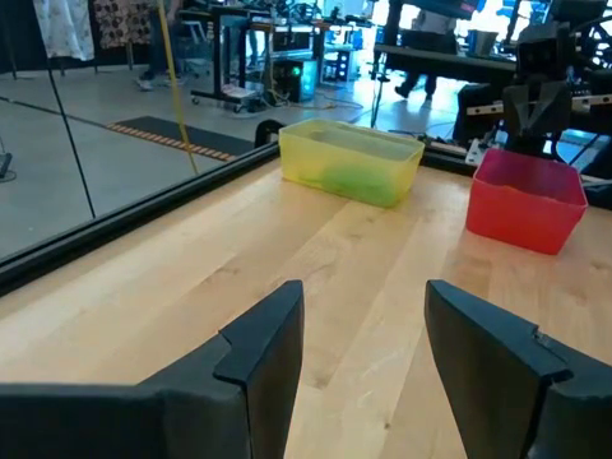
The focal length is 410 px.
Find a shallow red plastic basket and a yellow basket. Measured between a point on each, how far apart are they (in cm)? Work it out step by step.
Shallow red plastic basket: at (529, 202), depth: about 46.2 cm
Yellow basket: at (347, 160), depth: about 53.8 cm
Offset in the image plane: about 21.0 cm
Depth offset = 53.8 - 46.2 = 7.6 cm
Total distance = sqrt(offset in the image plane^2 + depth offset^2) = sqrt(21.0^2 + 7.6^2) = 22.3 cm
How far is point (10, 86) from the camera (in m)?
3.466
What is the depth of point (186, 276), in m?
0.354
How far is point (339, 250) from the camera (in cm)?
41.5
